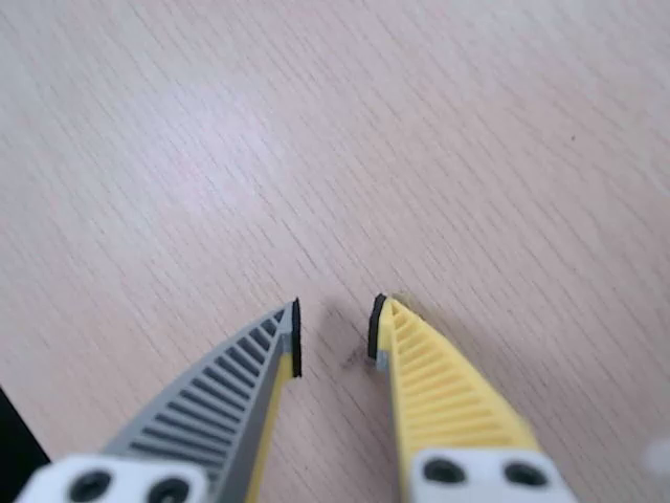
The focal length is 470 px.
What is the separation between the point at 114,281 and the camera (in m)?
0.142

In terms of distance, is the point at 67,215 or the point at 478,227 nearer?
the point at 478,227

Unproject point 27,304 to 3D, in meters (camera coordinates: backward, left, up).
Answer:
(-0.148, 0.091, -0.018)

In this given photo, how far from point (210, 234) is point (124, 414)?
6.2cm

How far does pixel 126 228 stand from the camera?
14.0 cm

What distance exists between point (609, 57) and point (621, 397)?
0.083 m

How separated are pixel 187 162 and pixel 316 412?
79 millimetres

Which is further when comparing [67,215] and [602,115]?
[67,215]

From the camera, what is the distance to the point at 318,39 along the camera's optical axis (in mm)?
125

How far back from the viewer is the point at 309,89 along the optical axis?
127mm

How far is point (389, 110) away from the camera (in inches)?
4.86

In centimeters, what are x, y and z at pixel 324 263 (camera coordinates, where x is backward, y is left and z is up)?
(-13.0, 0.0, -0.5)

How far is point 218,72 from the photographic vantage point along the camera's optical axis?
13.1cm

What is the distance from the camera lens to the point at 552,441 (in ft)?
0.400

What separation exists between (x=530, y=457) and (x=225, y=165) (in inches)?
3.93

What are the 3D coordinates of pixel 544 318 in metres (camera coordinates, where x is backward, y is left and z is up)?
(-0.120, -0.056, -0.018)

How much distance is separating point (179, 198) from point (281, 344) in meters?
0.055

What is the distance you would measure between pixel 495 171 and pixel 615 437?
0.073 m

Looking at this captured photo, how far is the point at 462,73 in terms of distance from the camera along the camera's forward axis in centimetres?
12.0

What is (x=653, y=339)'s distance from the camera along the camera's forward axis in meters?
0.116
